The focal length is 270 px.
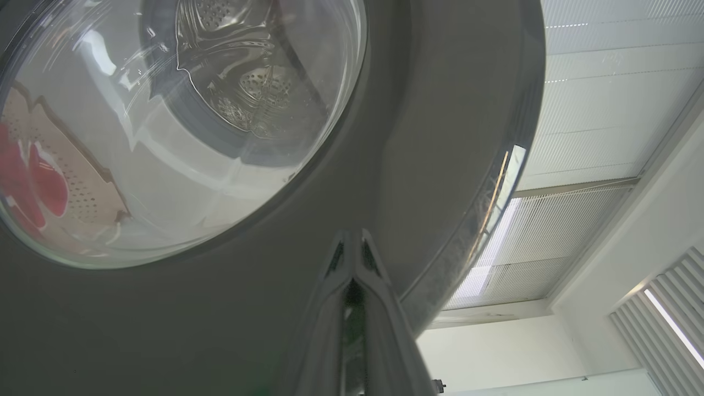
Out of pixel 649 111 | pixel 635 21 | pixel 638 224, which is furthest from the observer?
pixel 638 224

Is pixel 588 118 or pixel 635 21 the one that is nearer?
pixel 635 21

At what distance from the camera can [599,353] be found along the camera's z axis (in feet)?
6.979

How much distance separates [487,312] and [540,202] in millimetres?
1491

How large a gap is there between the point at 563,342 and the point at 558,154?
1816mm

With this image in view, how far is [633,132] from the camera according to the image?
1.539 m

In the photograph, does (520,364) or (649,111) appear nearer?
(649,111)

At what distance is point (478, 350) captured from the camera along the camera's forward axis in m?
2.487

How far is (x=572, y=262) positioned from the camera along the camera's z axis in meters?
2.423

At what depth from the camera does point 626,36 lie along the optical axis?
1180mm

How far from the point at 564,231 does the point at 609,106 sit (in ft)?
3.501

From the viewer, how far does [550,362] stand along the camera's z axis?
2.268 m

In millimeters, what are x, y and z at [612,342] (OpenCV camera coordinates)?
(2041, 1028, 2032)

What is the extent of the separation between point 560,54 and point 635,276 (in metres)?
1.755

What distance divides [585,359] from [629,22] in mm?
2510

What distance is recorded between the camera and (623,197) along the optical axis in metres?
1.879

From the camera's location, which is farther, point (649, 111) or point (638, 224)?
point (638, 224)

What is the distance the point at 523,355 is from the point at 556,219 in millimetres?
1275

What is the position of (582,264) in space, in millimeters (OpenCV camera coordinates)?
(2018, 457, 2326)

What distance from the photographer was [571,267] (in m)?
2.454

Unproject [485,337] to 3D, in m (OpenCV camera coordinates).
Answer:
(1.263, 1.210, 2.573)

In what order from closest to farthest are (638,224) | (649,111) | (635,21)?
(635,21), (649,111), (638,224)

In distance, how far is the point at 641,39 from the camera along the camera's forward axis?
1.189 meters
